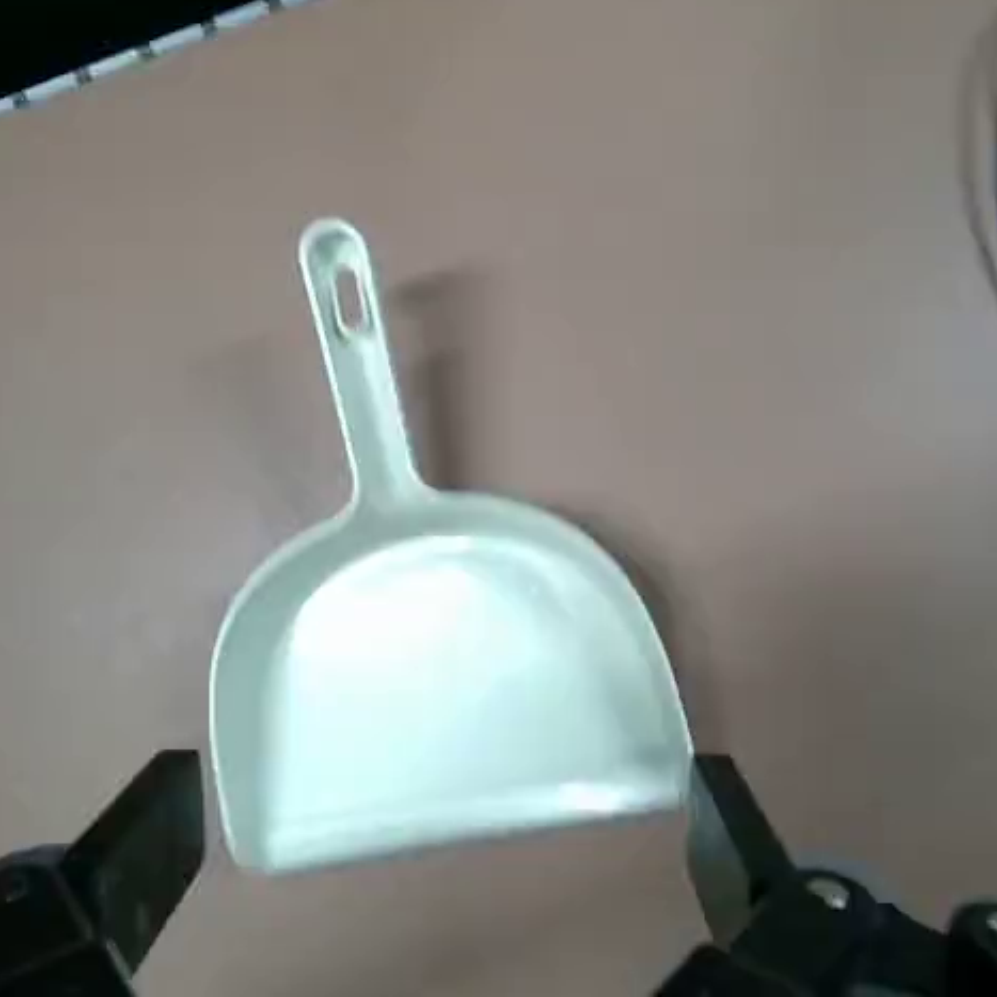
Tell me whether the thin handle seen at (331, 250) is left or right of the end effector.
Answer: Left, no doubt.
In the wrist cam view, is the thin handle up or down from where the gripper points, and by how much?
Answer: 13.1 cm up in the tool frame.
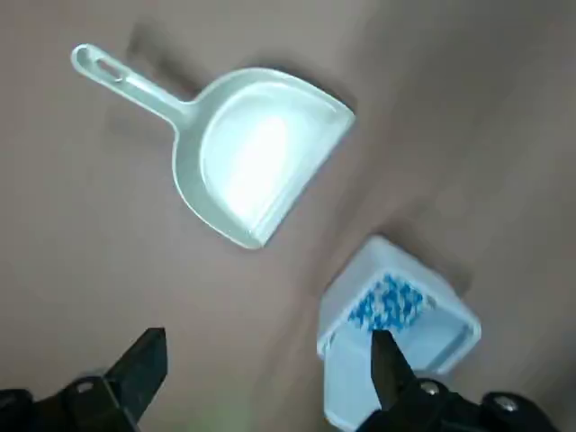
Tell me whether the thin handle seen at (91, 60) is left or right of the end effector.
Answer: Left, no doubt.
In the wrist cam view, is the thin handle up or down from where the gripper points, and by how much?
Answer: 19.6 cm up in the tool frame.
